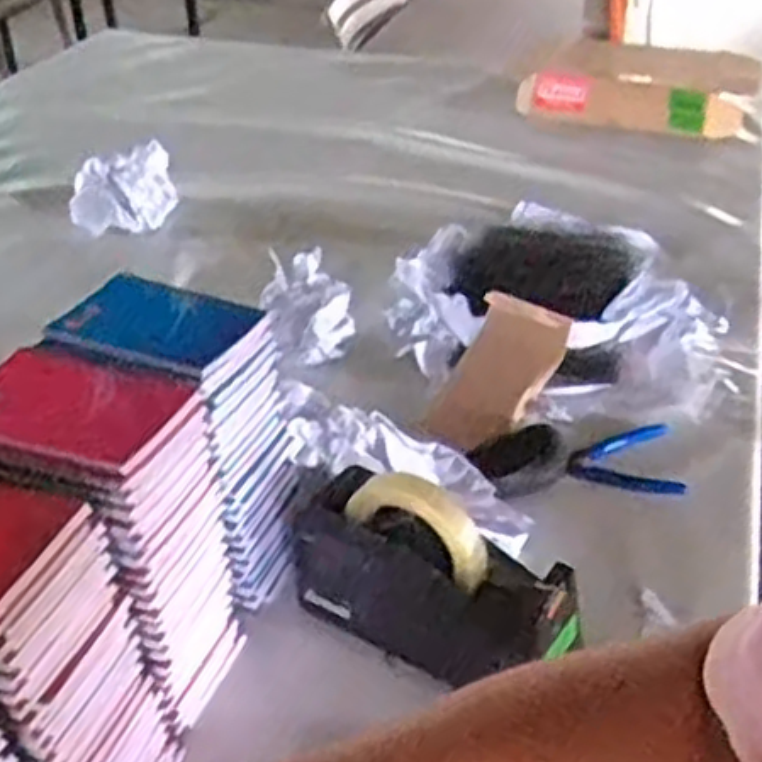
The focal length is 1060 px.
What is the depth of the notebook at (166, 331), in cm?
74.3
